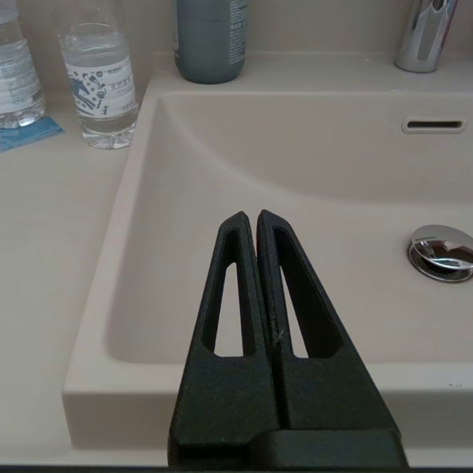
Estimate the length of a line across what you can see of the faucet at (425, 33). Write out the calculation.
True size ≈ 4.2 cm
Edge pixels: (406, 28), (444, 39)
Size in the image = √((444 - 406)² + (39 - 28)²) = 40 px
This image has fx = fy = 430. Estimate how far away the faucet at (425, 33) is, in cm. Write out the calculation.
Distance from the camera = focal length × true size / size in the image = 430 × 4.2 / 40 = 45.1 cm
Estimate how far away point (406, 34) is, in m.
0.47
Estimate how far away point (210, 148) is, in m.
0.46
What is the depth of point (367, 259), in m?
0.43
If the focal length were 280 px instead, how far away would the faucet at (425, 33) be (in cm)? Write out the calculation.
Distance from the camera = focal length × true size / size in the image = 280 × 4.2 / 40 = 29.4 cm
